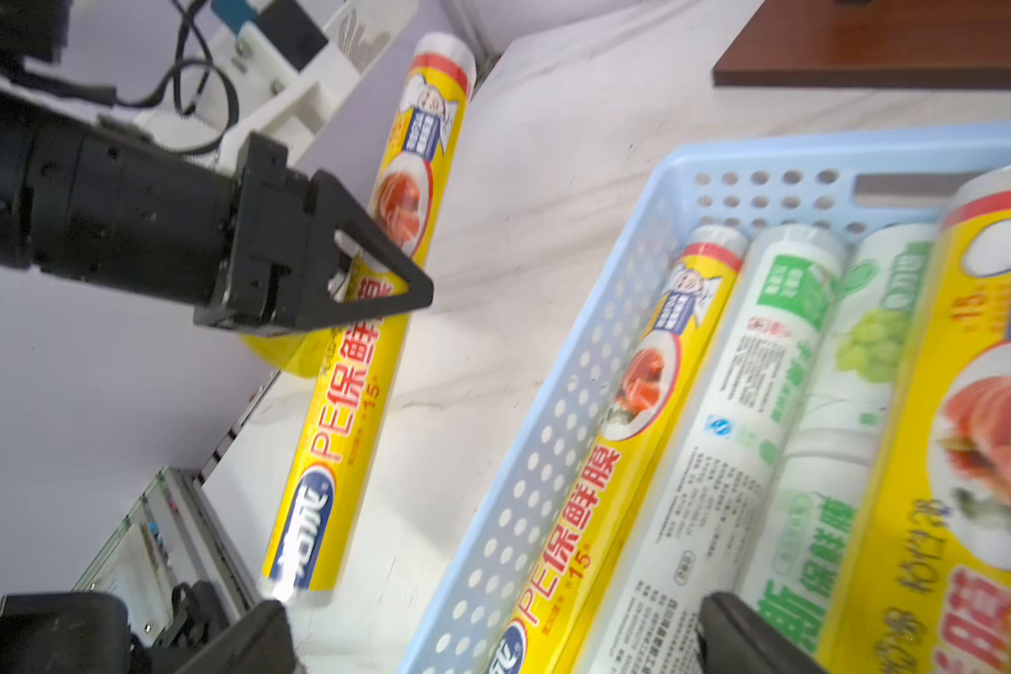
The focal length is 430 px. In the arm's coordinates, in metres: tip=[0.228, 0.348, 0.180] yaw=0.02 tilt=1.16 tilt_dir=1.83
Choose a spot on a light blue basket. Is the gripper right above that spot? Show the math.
Light blue basket: pixel (748, 184)
Where the gripper would land: (628, 664)
Error right in the picture ≈ 0.111 m
Error up in the picture ≈ 0.207 m
Picture right, in the arm's axes = (cos(yaw), sin(yaw)) = (cos(0.02), sin(0.02)) = (1.000, 0.020)
Picture up, in the arm's axes = (-sin(yaw), cos(yaw)) = (-0.020, 1.000)
Move = error right * picture right + error up * picture up = 0.111 * (1.000, 0.020) + 0.207 * (-0.020, 1.000) = (0.107, 0.209) m
Goal = tip + move = (0.228, 0.348) + (0.107, 0.209) = (0.335, 0.557) m
Distance to move = sqrt(0.107^2 + 0.209^2) = 0.235 m
Lined up (within 0.02 m)? 0.235 >= 0.02, so no
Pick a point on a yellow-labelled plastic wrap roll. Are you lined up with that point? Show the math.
Yellow-labelled plastic wrap roll: pixel (322, 498)
Where the gripper would land: (628, 664)
Error right in the picture ≈ -0.121 m
Error up in the picture ≈ 0.064 m
Picture right, in the arm's axes = (cos(yaw), sin(yaw)) = (cos(0.02), sin(0.02)) = (1.000, 0.020)
Picture up, in the arm's axes = (-sin(yaw), cos(yaw)) = (-0.020, 1.000)
Move = error right * picture right + error up * picture up = -0.121 * (1.000, 0.020) + 0.064 * (-0.020, 1.000) = (-0.122, 0.062) m
Goal = tip + move = (0.228, 0.348) + (-0.122, 0.062) = (0.106, 0.410) m
Distance to move = sqrt((-0.122)^2 + 0.062^2) = 0.137 m
Lined up (within 0.02 m)? 0.137 >= 0.02, so no
